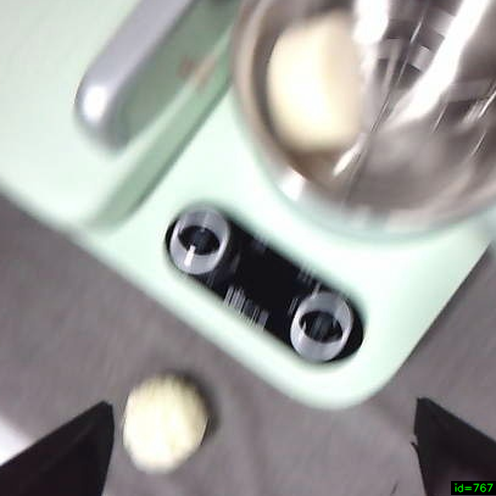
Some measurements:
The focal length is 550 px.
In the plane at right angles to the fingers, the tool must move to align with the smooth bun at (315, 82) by 2.4 cm to the right and 6.8 cm up.
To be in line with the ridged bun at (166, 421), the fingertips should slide 6.2 cm to the left.
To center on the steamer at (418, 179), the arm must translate right.
